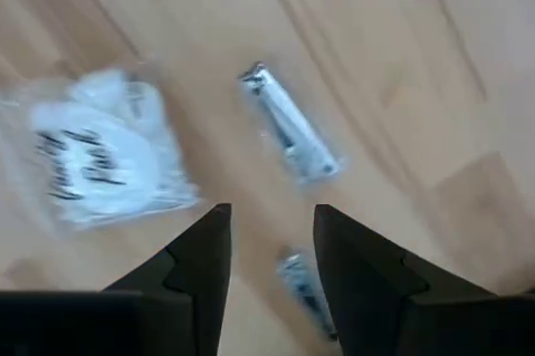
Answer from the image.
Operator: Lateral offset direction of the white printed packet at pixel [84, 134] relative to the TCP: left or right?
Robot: left
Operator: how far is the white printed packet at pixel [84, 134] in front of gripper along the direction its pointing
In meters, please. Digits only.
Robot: 0.081
